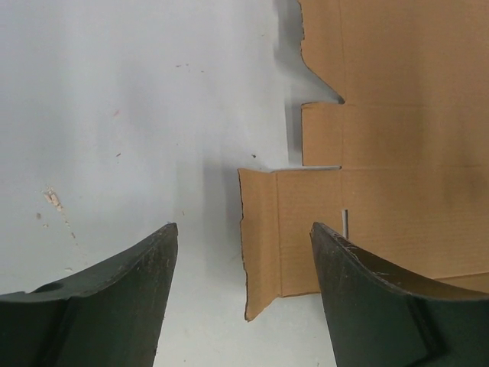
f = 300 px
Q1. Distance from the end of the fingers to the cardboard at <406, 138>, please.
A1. Right now, the cardboard at <406, 138> is 0.163 m from the gripper tips.

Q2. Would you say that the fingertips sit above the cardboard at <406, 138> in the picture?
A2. No.

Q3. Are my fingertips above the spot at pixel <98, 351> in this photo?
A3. Yes.

